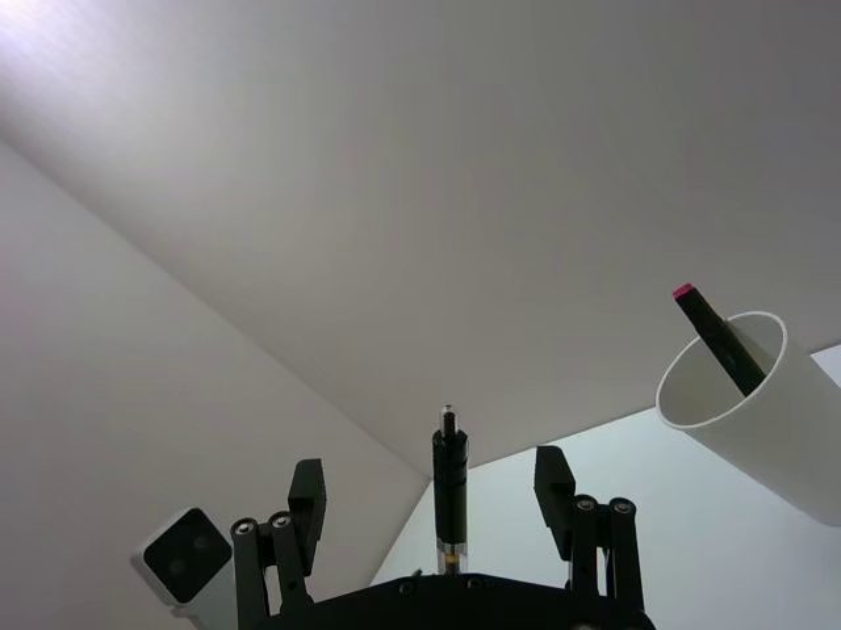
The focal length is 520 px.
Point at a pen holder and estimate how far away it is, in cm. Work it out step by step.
Pixel: (778, 433)
Edge pixels: (740, 468), (810, 359)
Apparent span = sqrt((810 - 740)^2 + (468 - 359)^2) = 130 px
True span ≈ 7.1 cm
Distance = focal length * true span / apparent span = 520 * 7.1 / 130 = 28.4 cm
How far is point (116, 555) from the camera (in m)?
0.656
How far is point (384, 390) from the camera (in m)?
0.811
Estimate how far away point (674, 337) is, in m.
0.470
